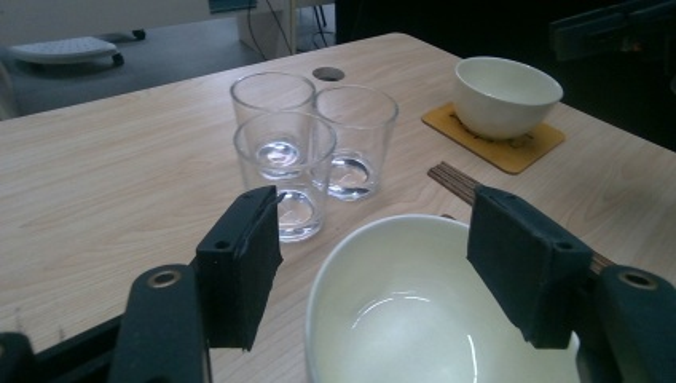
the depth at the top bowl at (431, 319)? Around 0.197m.
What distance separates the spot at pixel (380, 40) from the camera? Estimated at 0.642m.
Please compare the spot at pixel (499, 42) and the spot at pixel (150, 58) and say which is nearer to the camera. The closer one is the spot at pixel (499, 42).
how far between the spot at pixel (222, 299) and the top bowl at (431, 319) That's roughly 0.157m.
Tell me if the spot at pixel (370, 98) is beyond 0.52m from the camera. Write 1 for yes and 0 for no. 0
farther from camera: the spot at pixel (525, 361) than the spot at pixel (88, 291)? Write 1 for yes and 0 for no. 0
